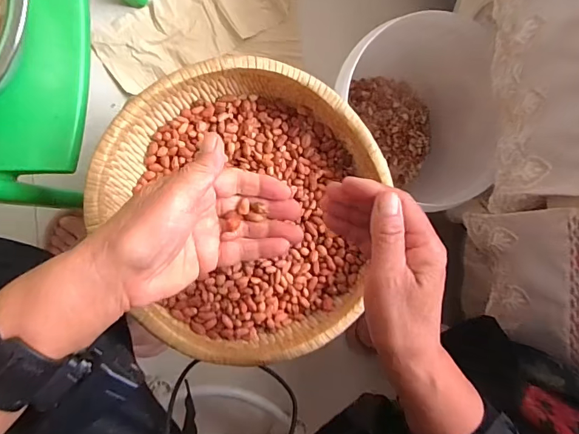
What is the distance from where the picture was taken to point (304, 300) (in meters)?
0.449

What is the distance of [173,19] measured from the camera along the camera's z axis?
65.6 centimetres

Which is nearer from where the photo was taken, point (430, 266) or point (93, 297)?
point (93, 297)

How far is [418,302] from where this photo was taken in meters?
0.268

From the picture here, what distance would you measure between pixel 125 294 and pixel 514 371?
0.353 meters

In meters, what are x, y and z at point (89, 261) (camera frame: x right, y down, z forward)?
(-0.114, 0.026, 0.235)

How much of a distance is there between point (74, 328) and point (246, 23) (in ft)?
1.916

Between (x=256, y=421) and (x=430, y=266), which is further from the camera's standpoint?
(x=256, y=421)

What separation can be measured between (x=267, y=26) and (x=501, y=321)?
57.2 centimetres

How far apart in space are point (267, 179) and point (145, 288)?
0.382 ft

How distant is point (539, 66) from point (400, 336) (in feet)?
1.150

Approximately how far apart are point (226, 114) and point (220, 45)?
0.290 m

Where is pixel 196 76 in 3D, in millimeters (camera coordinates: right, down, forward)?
(-85, -130, 379)

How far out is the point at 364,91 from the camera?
70.9 centimetres

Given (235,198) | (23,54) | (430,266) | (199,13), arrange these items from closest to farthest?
(430,266)
(235,198)
(23,54)
(199,13)

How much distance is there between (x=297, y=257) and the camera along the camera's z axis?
0.455 metres

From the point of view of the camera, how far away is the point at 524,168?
468 mm

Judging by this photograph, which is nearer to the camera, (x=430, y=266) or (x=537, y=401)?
(x=430, y=266)

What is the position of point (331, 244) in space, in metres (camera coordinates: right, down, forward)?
(0.047, 0.031, 0.455)

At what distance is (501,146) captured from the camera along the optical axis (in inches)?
19.76

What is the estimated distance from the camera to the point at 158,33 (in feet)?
2.152

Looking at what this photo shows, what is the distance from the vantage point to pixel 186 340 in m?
0.390

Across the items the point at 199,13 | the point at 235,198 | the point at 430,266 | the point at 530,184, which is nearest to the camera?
the point at 430,266
